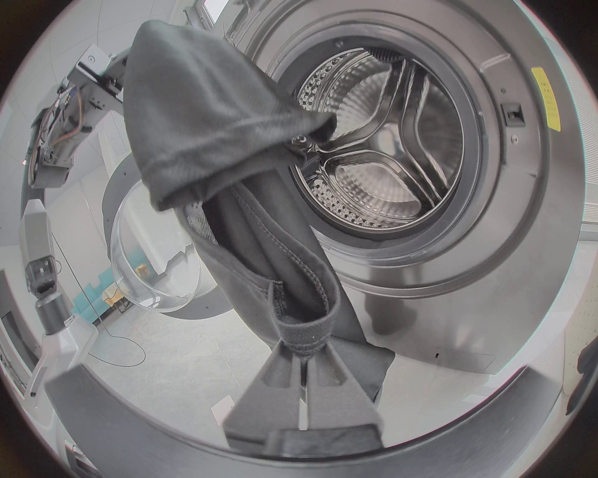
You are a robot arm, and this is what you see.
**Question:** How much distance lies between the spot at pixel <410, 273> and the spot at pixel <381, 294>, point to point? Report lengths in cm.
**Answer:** 7.5 cm.

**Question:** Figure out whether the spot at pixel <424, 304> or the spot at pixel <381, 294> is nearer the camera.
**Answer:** The spot at pixel <424, 304>.

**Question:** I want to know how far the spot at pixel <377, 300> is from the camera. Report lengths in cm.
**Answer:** 27.8 cm.

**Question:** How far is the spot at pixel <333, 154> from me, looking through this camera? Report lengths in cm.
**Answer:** 48.8 cm.

